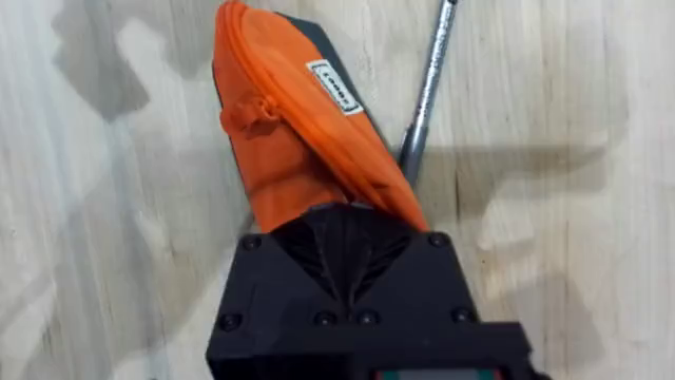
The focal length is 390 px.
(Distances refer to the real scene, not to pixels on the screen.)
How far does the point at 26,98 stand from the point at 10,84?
0.057ft

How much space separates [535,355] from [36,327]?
388 mm

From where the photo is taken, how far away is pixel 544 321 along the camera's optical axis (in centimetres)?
25.4

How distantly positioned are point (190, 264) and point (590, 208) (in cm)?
27.8

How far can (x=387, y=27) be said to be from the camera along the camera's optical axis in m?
0.25

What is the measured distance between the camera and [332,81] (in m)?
0.21

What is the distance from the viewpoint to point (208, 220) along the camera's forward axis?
0.28 metres

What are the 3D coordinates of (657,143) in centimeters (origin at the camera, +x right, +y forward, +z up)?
(19.0, 23.1, 2.5)

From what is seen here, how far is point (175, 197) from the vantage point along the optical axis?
11.24 inches

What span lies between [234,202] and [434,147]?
14.5 centimetres

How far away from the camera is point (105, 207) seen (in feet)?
0.97

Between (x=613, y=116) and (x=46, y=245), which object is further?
(x=46, y=245)

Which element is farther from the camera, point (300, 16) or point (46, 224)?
point (46, 224)

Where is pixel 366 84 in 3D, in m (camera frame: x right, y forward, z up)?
(0.016, 0.253, 0.065)

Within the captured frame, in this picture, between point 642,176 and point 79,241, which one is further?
point 79,241

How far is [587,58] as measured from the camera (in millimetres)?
232

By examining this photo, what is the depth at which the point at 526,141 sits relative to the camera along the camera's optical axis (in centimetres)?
24.3

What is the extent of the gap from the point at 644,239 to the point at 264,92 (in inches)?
9.64

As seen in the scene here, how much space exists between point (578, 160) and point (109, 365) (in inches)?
14.96

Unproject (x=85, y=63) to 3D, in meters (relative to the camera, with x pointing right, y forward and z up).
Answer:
(-0.189, 0.284, 0.089)

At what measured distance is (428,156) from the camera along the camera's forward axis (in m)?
0.25
